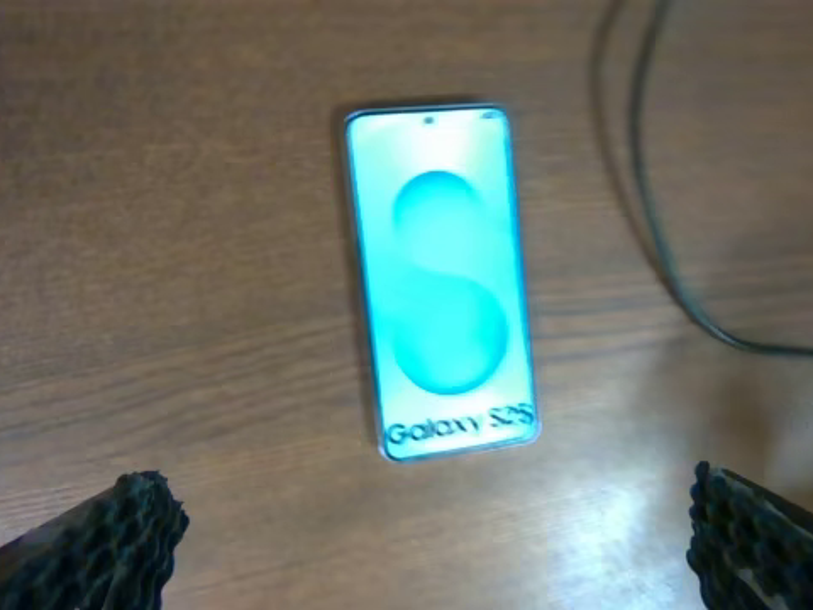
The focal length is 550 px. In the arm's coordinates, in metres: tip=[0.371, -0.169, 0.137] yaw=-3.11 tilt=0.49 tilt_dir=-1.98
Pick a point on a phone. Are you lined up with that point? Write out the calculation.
Phone: at (429, 153)
Spot straight below the gripper: (362, 377)
Error right in the image ≈ 0.025 m
Error up in the image ≈ 0.094 m
Image right, in the arm's axes = (cos(yaw), sin(yaw)) = (cos(-3.11), sin(-3.11)) = (-1.000, -0.032)
Image up, in the arm's axes = (-sin(yaw), cos(yaw)) = (0.032, -1.000)
Move = error right × image right + error up × image up = 0.025 × (-1.000, -0.032) + 0.094 × (0.032, -1.000) = (-0.022, -0.095) m
Target = tip + move = (0.371, -0.169) + (-0.022, -0.095) = (0.349, -0.264) m
Length of the move = √((-0.022)² + (-0.095)²) = 0.098 m
Lined up (within 0.02 m)? 0.098 ≥ 0.02, so no
